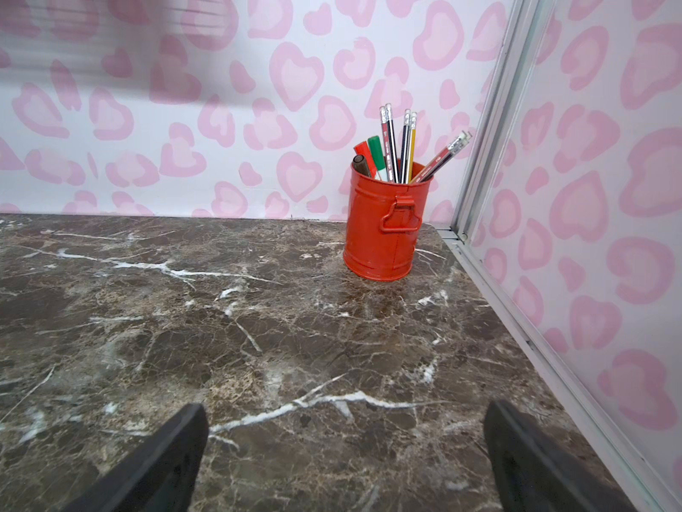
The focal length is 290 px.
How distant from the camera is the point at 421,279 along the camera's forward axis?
358mm

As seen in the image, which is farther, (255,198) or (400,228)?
(255,198)

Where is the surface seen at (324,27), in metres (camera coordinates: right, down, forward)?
(-0.022, -0.277, 0.374)

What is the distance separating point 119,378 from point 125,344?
3.4 centimetres

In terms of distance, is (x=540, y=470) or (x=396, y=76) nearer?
(x=540, y=470)

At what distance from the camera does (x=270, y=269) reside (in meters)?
0.350

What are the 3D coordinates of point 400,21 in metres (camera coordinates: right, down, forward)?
(0.078, -0.289, 0.379)

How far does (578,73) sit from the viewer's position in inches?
13.05

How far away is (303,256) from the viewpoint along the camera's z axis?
1.239ft

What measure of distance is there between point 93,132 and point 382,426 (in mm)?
510

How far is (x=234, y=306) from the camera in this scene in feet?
0.969

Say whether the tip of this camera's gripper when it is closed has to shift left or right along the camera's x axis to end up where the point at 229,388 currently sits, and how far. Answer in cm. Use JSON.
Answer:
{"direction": "left", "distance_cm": 8.8}

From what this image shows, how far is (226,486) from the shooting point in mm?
174

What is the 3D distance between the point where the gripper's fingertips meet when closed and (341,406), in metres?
0.137

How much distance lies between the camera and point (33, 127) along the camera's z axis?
395 millimetres

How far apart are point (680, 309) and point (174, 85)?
1.937 ft

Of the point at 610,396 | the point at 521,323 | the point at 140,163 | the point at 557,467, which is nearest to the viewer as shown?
the point at 557,467

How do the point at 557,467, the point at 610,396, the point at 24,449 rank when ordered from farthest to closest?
the point at 610,396, the point at 24,449, the point at 557,467

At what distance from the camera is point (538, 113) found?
0.384 meters

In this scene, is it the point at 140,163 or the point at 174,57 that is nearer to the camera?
the point at 174,57

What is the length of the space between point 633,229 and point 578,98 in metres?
0.157

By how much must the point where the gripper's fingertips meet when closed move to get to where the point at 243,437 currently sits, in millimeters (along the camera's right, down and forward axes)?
(-68, 65, 101)

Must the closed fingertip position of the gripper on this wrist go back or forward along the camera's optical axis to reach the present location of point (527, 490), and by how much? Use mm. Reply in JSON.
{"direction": "back", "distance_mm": 24}

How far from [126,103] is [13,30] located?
126 mm

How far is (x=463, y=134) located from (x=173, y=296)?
0.336 m

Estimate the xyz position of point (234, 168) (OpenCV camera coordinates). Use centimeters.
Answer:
(-16.8, -12.8, 44.9)

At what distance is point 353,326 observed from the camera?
286mm
